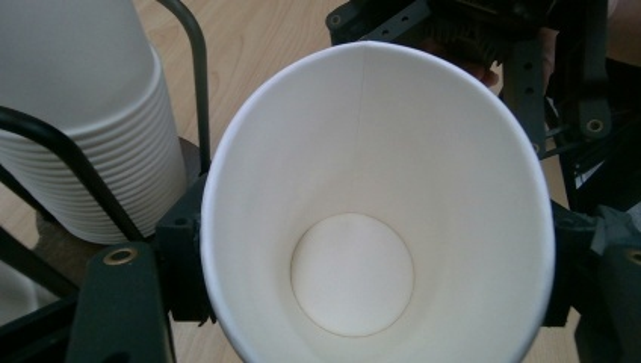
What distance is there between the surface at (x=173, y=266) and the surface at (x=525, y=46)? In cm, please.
My estimate is 15.4 centimeters.

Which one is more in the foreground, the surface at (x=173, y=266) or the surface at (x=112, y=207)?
The surface at (x=173, y=266), by the look of it.

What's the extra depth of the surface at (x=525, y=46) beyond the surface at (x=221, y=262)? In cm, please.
7.2 centimeters more distance.

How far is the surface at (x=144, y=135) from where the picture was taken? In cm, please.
It's about 14.6 centimeters away.

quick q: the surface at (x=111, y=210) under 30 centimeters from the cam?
yes

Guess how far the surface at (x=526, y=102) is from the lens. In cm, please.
It's 13.3 centimeters away.

